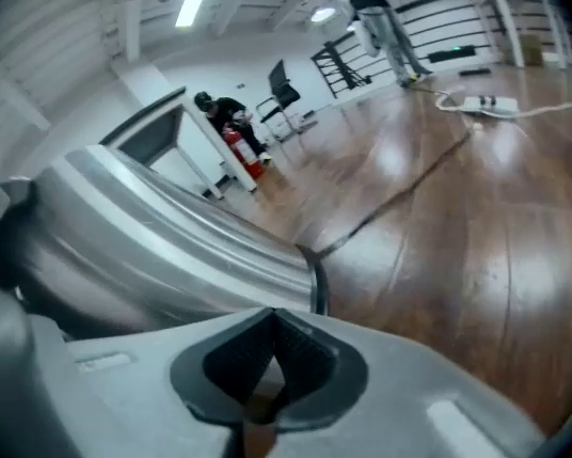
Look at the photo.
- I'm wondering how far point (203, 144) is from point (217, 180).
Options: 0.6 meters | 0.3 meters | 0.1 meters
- 0.6 meters
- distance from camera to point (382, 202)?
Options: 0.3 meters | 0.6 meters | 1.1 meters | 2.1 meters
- 0.3 meters
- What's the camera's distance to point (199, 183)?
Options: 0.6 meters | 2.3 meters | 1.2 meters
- 2.3 meters
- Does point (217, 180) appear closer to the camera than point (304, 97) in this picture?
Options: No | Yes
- Yes
